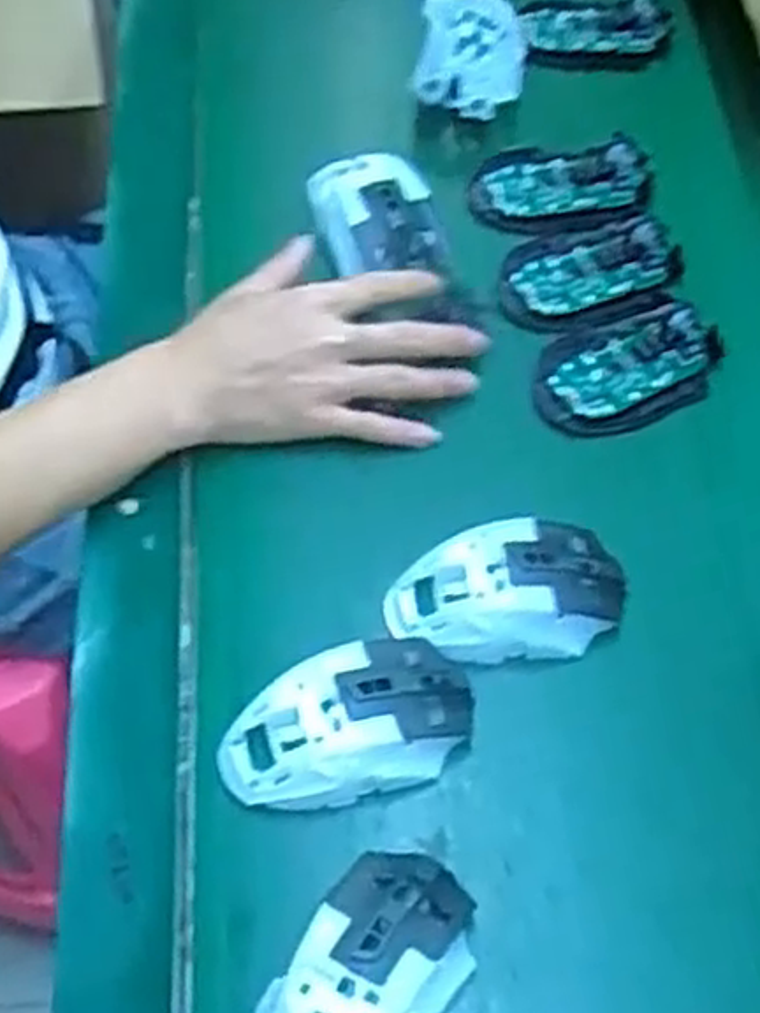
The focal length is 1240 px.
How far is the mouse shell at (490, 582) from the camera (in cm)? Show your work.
Edge pixels: (382, 600), (626, 583)
Physical size ≈ 12.0 cm
Size in pixels = √((626 - 382)² + (600 - 583)²) = 245 px
Distance = focal length × physical size / size in pixels = 1240 × 12.0 / 245 = 60.7 cm
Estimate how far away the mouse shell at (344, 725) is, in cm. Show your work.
Edge pixels: (216, 764), (471, 692)
Physical size ≈ 12.2 cm
Size in pixels = √((471 - 216)² + (764 - 692)²) = 265 px
Distance = focal length × physical size / size in pixels = 1240 × 12.2 / 265 = 57.1 cm
